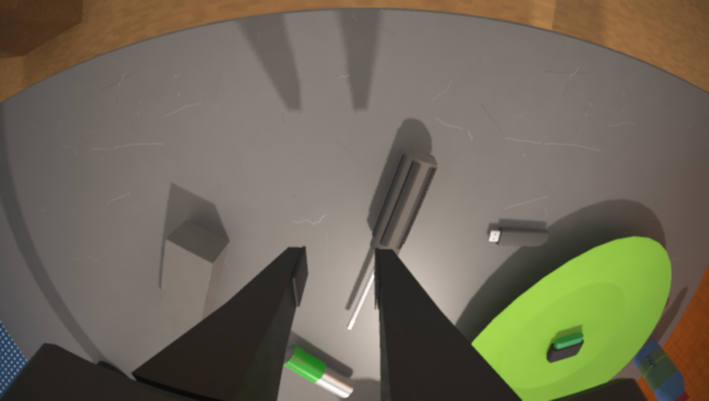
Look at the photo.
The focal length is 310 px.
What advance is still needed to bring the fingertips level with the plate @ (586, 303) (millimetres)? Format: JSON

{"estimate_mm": 58}

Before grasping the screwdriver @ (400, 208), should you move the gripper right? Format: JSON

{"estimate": true}

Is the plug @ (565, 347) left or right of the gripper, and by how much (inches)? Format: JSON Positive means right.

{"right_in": 8.3}

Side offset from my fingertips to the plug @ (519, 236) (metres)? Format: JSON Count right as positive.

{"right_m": 0.118}

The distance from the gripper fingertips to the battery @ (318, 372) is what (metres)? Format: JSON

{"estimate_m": 0.160}

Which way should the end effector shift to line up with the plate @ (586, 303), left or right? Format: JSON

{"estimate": "right"}

